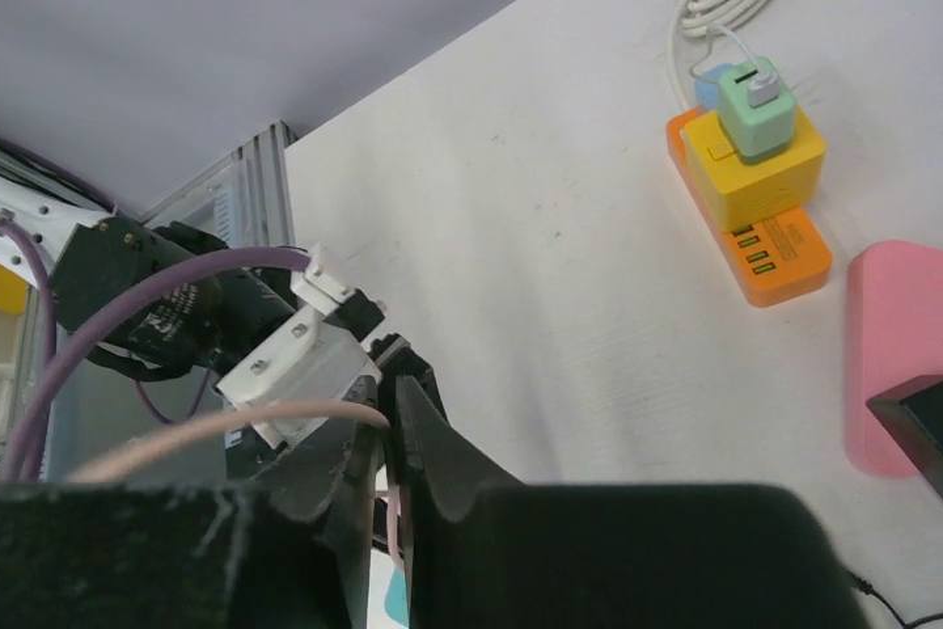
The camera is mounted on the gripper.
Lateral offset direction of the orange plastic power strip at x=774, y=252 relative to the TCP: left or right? right
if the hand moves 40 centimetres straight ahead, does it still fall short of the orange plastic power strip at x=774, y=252 nope
